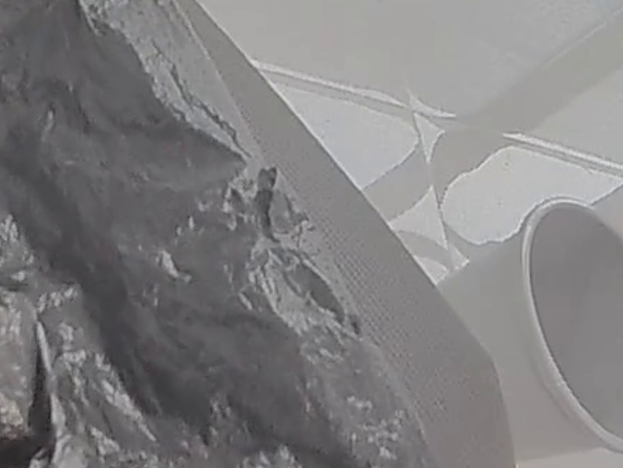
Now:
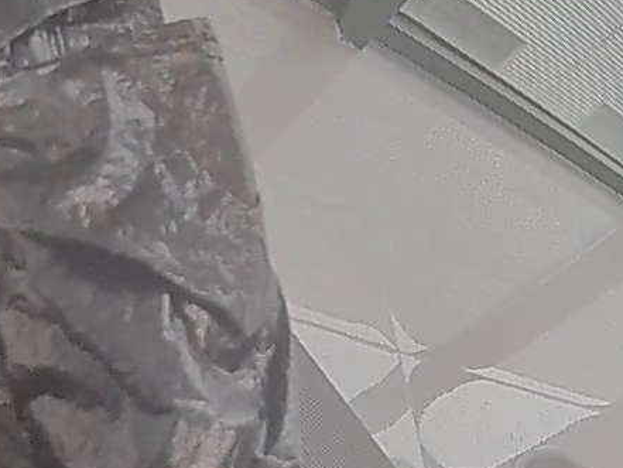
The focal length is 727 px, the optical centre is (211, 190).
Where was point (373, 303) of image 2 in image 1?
[391, 68]
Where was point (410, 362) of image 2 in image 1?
[434, 131]
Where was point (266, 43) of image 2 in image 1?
out of view
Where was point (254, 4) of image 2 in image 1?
out of view
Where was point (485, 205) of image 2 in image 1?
out of view
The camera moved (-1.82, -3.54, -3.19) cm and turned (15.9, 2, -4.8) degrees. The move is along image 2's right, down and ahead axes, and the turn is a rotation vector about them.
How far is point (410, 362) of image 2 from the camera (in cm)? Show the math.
Same point in image 1: (434, 131)
Lens distortion: too large to triangulate
Depth by eye ≈ 98.5 cm
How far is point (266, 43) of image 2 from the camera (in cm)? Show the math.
Same point in image 1: out of view, so can't triangulate
Depth by eye ≈ 131.9 cm
